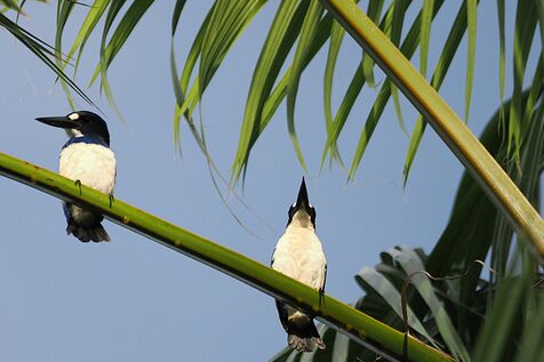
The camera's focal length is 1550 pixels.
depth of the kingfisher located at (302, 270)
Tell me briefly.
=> Approximately 1.67 meters.
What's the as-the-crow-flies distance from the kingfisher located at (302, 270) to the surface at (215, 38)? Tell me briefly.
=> Looks like 0.34 meters.
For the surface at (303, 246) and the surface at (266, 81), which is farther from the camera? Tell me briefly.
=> It would be the surface at (303, 246).
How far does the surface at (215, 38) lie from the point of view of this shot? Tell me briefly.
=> 1.44 meters from the camera.
